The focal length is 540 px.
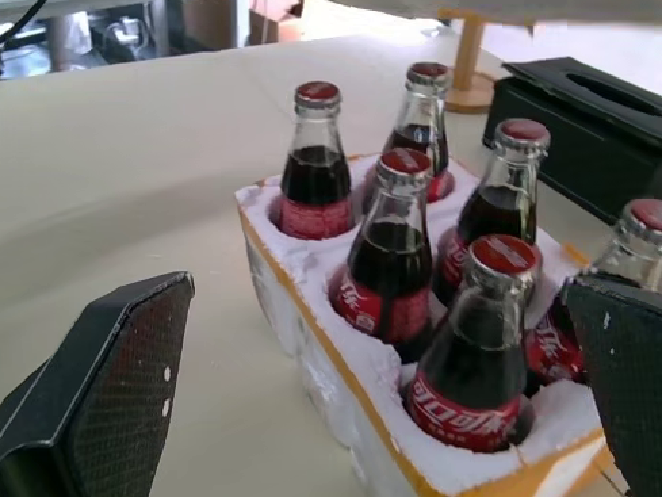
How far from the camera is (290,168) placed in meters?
0.339

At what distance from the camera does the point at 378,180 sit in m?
0.267

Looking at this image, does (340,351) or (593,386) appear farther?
(340,351)

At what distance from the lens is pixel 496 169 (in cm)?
29.9

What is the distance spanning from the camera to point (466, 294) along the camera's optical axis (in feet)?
0.736

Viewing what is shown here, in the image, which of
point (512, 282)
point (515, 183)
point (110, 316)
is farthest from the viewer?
point (515, 183)

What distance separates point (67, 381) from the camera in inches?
2.40

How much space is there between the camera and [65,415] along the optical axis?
5.7 centimetres

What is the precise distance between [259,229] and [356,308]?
0.089 m

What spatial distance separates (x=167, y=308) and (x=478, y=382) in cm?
17.8

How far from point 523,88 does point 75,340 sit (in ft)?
2.021

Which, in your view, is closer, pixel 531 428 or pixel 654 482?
pixel 654 482

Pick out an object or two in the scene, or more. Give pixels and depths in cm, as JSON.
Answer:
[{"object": "small wooden stand", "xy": [466, 62], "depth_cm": 75.7}, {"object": "black tissue box", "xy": [613, 121], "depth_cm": 52.0}]

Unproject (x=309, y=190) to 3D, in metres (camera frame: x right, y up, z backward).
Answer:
(-0.014, 0.037, -0.339)

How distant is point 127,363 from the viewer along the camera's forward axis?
0.070 metres

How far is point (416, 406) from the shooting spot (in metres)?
0.254

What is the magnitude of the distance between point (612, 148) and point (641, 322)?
1.647ft

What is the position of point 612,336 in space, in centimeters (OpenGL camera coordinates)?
(4.6, -1.4, -8.8)
